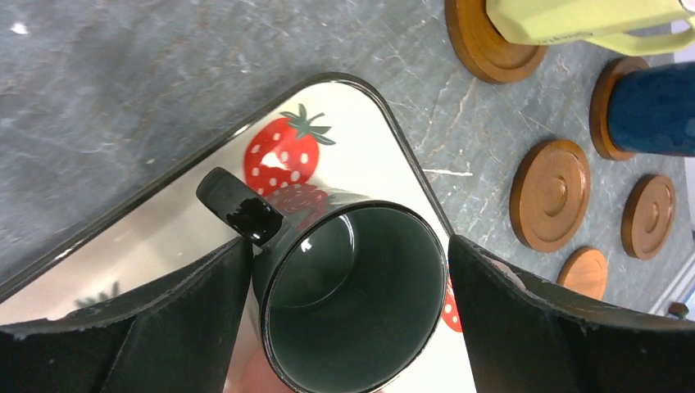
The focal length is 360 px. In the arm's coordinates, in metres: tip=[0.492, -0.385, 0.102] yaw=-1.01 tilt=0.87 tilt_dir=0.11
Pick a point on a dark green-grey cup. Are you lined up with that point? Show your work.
Dark green-grey cup: at (348, 269)
Going straight down, the gripper lands at: (288, 212)
Gap right in the picture ≈ 0.032 m
Gap up in the picture ≈ -0.036 m
Picture right, in the arm's axes = (cos(yaw), sin(yaw)) = (cos(-1.01), sin(-1.01)) = (0.532, -0.847)
Picture up, in the arm's axes = (-sin(yaw), cos(yaw)) = (0.847, 0.532)
Move = gap right × picture right + gap up × picture up = 0.032 × (0.532, -0.847) + (-0.036) × (0.847, 0.532) = (-0.013, -0.046) m
Goal = tip + move = (0.492, -0.385) + (-0.013, -0.046) = (0.479, -0.431) m
Distance to move = √((-0.013)² + (-0.046)²) = 0.048 m
Lined up (within 0.02 m)? 0.048 ≥ 0.02, so no
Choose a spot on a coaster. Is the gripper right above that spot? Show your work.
Coaster: at (551, 186)
Going straight down, the gripper lands at: (288, 212)
Gap right in the picture ≈ 0.257 m
Gap up in the picture ≈ 0.004 m
Picture right, in the arm's axes = (cos(yaw), sin(yaw)) = (cos(-1.01), sin(-1.01)) = (0.532, -0.847)
Picture up, in the arm's axes = (-sin(yaw), cos(yaw)) = (0.847, 0.532)
Move = gap right × picture right + gap up × picture up = 0.257 × (0.532, -0.847) + 0.004 × (0.847, 0.532) = (0.140, -0.216) m
Goal = tip + move = (0.492, -0.385) + (0.140, -0.216) = (0.632, -0.601) m
Distance to move = √(0.140² + (-0.216)²) = 0.257 m
Lined up (within 0.02 m)? 0.257 ≥ 0.02, so no
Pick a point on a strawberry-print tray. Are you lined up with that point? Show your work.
Strawberry-print tray: at (322, 137)
Going straight down, the gripper lands at: (288, 212)
Gap right in the picture ≈ 0.021 m
Gap up in the picture ≈ 0.047 m
Picture right, in the arm's axes = (cos(yaw), sin(yaw)) = (cos(-1.01), sin(-1.01)) = (0.532, -0.847)
Picture up, in the arm's axes = (-sin(yaw), cos(yaw)) = (0.847, 0.532)
Move = gap right × picture right + gap up × picture up = 0.021 × (0.532, -0.847) + 0.047 × (0.847, 0.532) = (0.051, 0.007) m
Goal = tip + move = (0.492, -0.385) + (0.051, 0.007) = (0.543, -0.378) m
Distance to move = √(0.051² + 0.007²) = 0.051 m
Lined up (within 0.02 m)? 0.051 ≥ 0.02, so no
